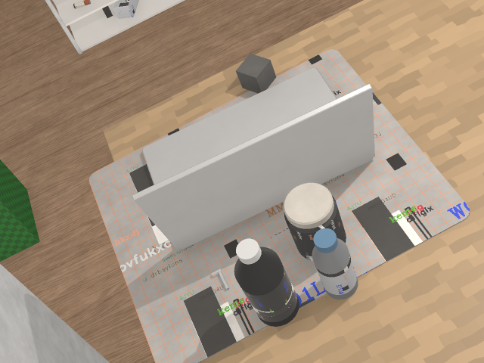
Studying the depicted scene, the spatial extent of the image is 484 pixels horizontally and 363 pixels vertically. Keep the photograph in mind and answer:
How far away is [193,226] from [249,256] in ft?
0.67

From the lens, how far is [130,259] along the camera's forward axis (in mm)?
1145

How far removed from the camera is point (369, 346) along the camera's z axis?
3.127ft

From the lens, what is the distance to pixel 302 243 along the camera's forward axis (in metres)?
1.01

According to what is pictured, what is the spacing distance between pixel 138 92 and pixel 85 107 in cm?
22.3

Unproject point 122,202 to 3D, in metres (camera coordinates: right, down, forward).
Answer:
(-0.205, 0.036, 1.219)

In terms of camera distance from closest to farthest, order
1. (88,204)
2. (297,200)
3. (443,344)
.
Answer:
(443,344) → (297,200) → (88,204)

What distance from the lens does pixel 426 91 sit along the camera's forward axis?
118.0 cm

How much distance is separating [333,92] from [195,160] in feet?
0.87

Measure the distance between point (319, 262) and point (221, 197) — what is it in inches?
7.12

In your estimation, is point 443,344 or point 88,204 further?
point 88,204

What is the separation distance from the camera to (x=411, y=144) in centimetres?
112.4

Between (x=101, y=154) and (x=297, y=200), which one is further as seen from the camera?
(x=101, y=154)

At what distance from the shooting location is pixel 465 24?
124.4 cm

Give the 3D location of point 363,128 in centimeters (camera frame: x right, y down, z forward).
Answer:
(17.4, -7.7, 101.8)

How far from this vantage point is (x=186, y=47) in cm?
287.1

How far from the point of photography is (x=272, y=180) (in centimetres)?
104.5
